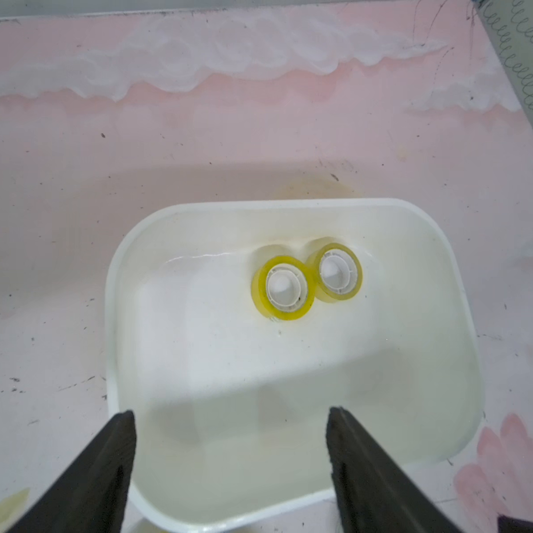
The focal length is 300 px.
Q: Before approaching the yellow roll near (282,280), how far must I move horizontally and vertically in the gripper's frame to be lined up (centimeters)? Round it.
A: right by 4 centimeters / down by 4 centimeters
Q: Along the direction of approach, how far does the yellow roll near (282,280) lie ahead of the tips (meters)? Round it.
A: 0.15 meters
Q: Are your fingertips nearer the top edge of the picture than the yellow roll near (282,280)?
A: no
